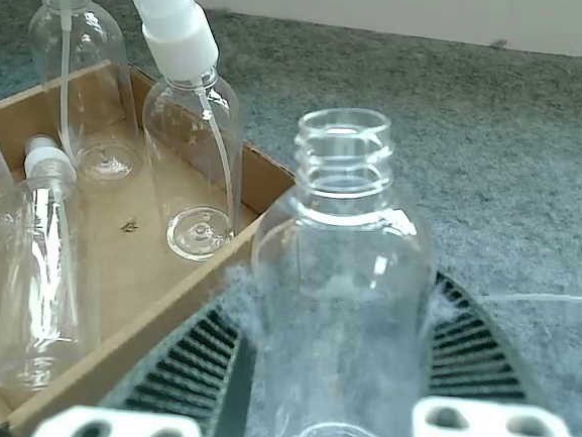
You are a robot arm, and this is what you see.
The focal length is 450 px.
What is the depth separation between pixel (52, 8) and pixel (478, 139), the farther of the two? 6 inches
Depth estimate for pixel (350, 29), please. 17 inches
Nearer to camera: pixel (25, 35), or pixel (76, 203)? pixel (76, 203)
Pixel (197, 87) and pixel (258, 168): how much farther off is the second one? 3 inches
What is the direct line distance between pixel (478, 139) and pixel (25, 35)? 14 inches
